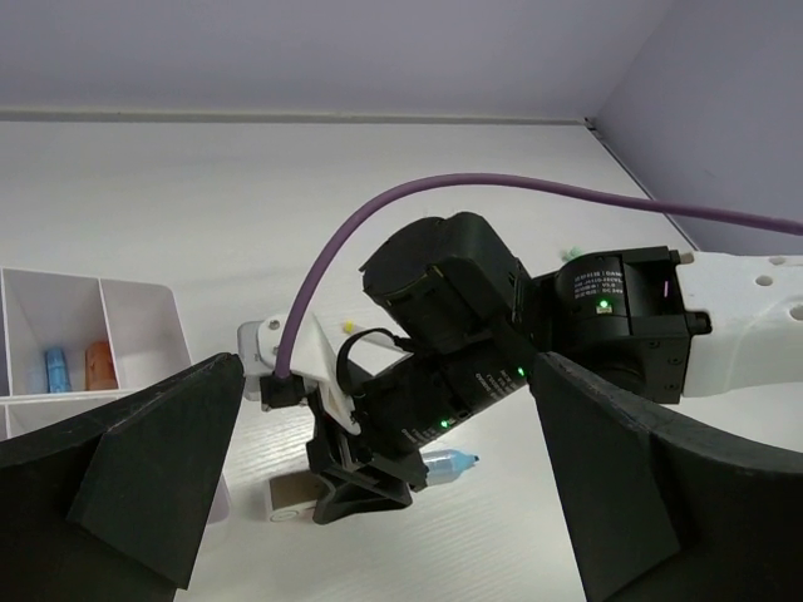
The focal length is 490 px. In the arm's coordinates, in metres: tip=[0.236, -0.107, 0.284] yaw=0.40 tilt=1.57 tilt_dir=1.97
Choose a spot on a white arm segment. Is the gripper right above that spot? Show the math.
White arm segment: at (750, 295)
Spot straight below the gripper: (286, 558)
Error right in the picture ≈ 0.175 m
Error up in the picture ≈ 0.066 m
Picture right, in the arm's axes = (cos(yaw), sin(yaw)) = (cos(0.40), sin(0.40)) = (0.921, 0.389)
Picture up, in the arm's axes = (-sin(yaw), cos(yaw)) = (-0.389, 0.921)
Move = error right * picture right + error up * picture up = 0.175 * (0.921, 0.389) + 0.066 * (-0.389, 0.921) = (0.136, 0.129) m
Target = tip + move = (0.236, -0.107) + (0.136, 0.129) = (0.372, 0.022) m
Length of the move = sqrt(0.136^2 + 0.129^2) = 0.187 m
Lined up (within 0.02 m)? 0.187 >= 0.02, so no
